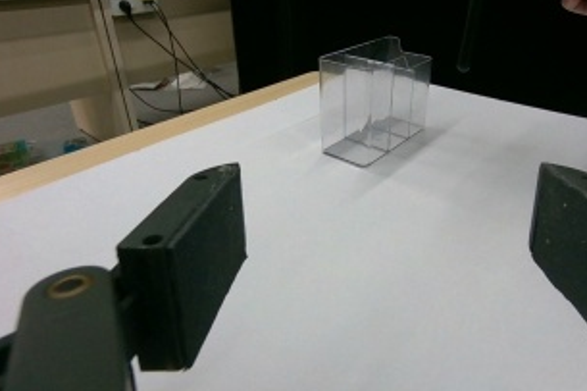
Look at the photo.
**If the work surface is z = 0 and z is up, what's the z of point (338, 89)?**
0.074 m

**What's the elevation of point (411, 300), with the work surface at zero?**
0.000 m

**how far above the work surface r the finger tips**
0.144 m

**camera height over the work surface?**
0.203 m

